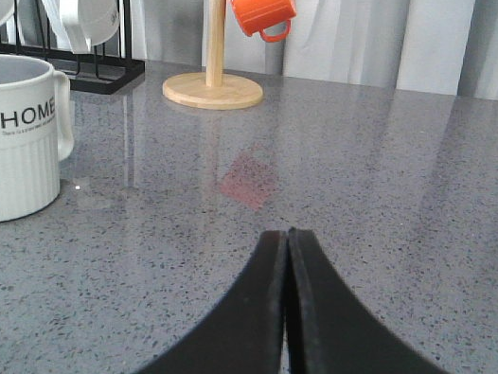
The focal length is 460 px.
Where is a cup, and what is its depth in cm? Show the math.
Position in the image: (28, 127)
Edge pixels: (29, 58), (29, 213)
Apparent size = 213 - 58 = 155 px
Real size ~ 11.3 cm
Distance = focal length * real size / apparent size = 460 * 11.3 / 155 = 33.5 cm
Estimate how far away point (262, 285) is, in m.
0.085
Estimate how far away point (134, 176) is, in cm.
40.0
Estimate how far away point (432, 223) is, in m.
0.379
